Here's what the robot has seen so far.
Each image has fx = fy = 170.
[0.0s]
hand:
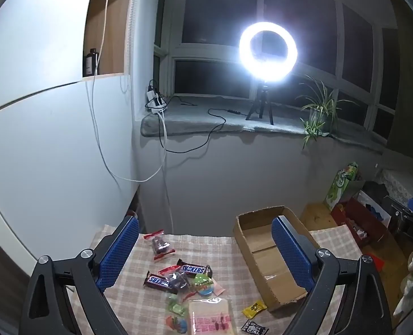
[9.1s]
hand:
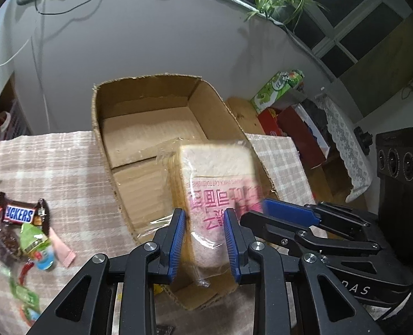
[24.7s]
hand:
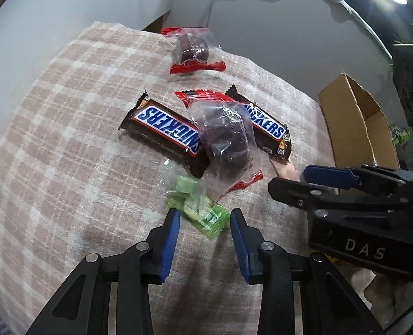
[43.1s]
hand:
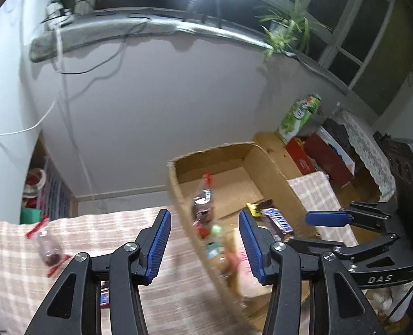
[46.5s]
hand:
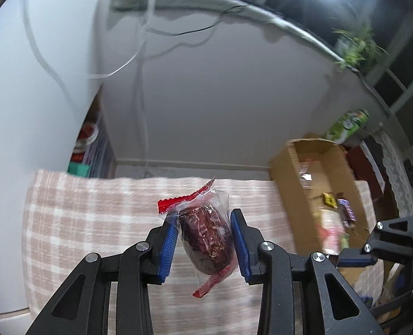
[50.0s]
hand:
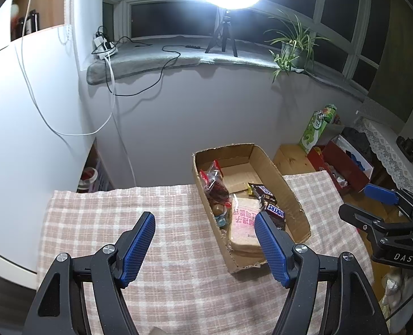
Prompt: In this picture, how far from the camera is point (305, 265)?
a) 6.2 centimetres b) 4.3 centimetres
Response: a

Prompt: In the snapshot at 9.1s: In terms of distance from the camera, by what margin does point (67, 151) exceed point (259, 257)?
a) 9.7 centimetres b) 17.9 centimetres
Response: a

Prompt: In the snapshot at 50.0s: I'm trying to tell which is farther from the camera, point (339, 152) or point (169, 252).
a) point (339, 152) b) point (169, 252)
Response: a

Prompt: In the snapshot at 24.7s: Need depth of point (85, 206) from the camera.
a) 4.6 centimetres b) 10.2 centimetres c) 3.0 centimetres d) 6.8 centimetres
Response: b

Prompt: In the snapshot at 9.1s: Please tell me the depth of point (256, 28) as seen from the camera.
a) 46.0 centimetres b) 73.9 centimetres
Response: a

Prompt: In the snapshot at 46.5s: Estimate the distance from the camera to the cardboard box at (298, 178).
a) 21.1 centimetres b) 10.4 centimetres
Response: a

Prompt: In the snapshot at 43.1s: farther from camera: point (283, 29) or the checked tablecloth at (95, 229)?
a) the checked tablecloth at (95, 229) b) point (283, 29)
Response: b

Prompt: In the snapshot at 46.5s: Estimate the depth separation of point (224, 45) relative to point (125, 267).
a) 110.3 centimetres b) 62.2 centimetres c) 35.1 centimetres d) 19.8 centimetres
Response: c

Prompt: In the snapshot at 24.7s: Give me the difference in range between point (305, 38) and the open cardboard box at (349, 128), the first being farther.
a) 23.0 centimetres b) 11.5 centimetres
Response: a

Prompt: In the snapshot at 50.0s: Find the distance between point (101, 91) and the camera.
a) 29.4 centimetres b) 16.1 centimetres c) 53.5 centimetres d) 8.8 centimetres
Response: c

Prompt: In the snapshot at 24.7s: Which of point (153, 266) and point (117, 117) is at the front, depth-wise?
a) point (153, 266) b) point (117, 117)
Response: a

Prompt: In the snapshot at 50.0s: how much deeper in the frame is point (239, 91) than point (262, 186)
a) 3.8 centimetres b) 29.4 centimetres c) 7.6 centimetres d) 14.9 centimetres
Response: b

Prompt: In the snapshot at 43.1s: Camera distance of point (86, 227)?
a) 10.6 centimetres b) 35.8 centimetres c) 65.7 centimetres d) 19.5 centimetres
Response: d

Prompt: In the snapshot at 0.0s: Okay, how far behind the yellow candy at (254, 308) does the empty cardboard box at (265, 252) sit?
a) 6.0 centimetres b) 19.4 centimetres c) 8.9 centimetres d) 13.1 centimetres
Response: d

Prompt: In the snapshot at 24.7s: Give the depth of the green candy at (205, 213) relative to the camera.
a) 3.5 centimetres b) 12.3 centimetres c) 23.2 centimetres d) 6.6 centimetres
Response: b

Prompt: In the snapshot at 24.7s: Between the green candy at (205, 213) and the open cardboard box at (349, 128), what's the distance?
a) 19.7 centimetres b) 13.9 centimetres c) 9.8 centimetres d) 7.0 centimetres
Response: a

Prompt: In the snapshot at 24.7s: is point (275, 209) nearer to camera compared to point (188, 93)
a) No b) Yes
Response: a

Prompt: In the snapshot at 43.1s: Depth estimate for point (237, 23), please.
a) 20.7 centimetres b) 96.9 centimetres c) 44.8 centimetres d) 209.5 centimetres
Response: c

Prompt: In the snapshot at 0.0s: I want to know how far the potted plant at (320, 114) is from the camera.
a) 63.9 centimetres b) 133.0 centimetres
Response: a

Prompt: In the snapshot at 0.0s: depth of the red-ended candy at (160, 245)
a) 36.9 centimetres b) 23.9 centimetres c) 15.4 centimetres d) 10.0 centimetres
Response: a

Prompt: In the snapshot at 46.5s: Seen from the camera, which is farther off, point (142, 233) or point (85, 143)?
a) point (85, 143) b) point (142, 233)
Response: a

